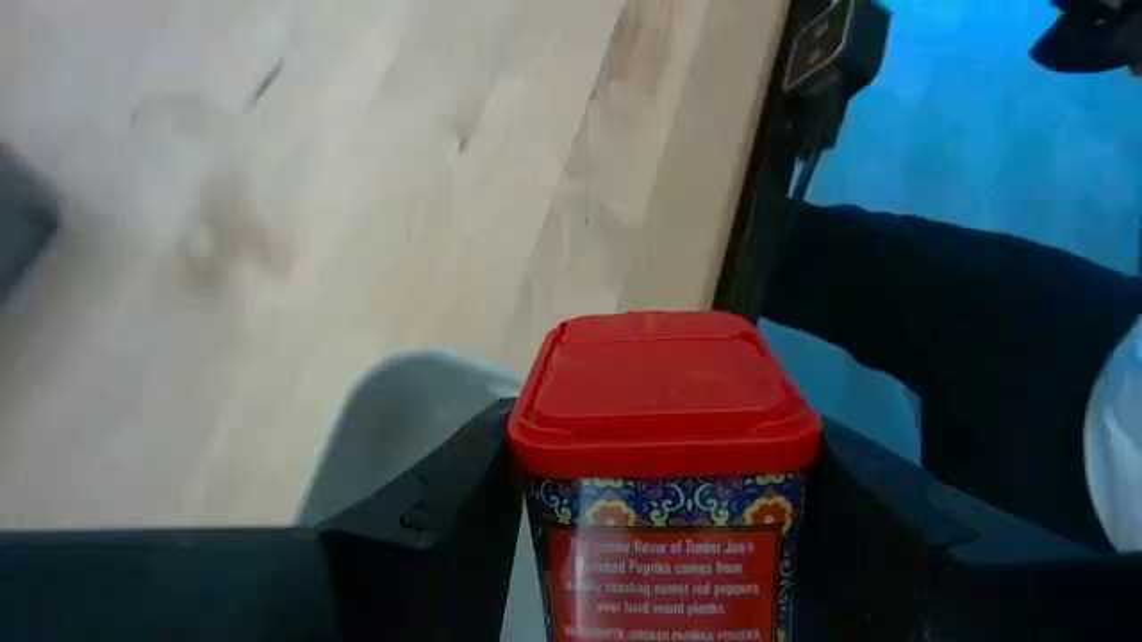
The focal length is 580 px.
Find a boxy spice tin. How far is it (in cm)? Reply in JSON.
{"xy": [664, 473], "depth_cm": 7.8}
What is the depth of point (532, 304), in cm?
27.5
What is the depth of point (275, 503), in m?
0.232
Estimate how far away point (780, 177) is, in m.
0.319
